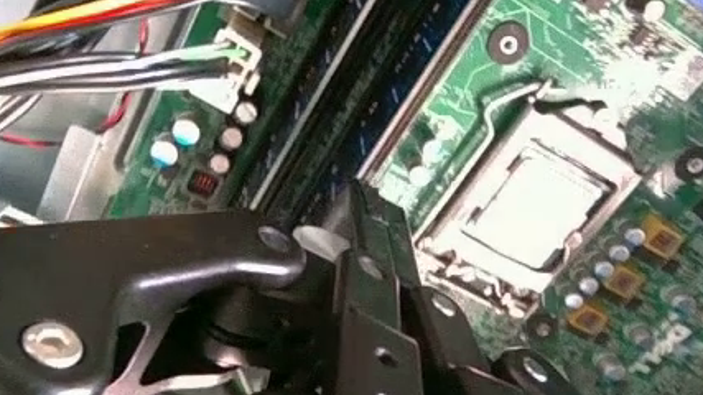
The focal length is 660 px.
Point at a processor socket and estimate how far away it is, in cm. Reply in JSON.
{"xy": [544, 186], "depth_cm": 20.2}
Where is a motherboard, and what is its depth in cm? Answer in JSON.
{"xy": [595, 112], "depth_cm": 19.3}
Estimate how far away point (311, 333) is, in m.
0.113
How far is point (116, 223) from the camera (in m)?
0.101
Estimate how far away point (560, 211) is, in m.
0.207
